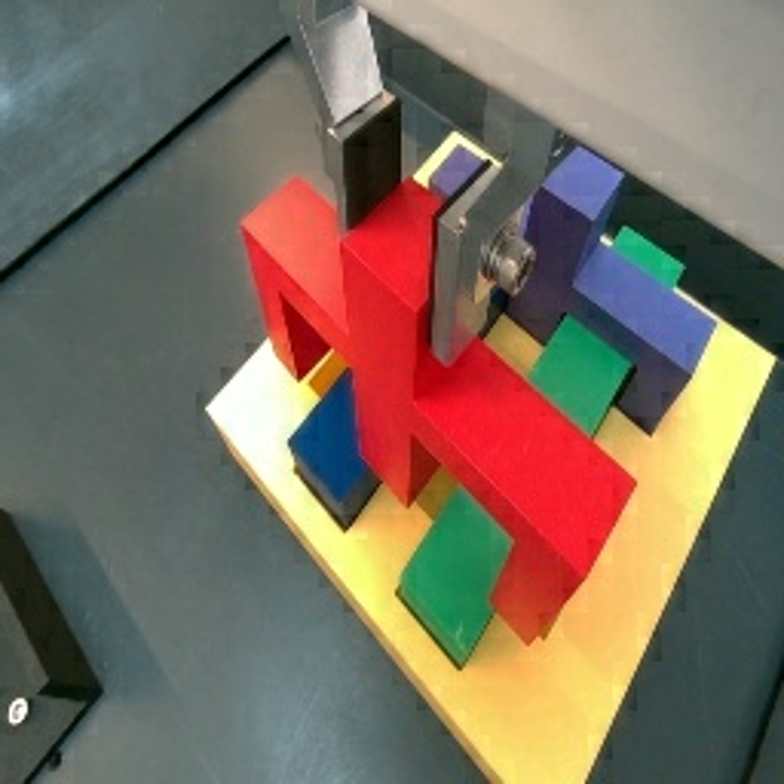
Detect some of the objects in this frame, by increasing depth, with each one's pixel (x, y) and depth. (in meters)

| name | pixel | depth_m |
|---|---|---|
| green block | [451, 574] | 0.206 |
| yellow board | [540, 712] | 0.208 |
| purple block | [565, 218] | 0.224 |
| blue block | [326, 454] | 0.229 |
| purple block | [635, 313] | 0.232 |
| black metal part | [41, 659] | 0.235 |
| green block | [577, 372] | 0.240 |
| green block | [638, 249] | 0.268 |
| purple block | [460, 163] | 0.277 |

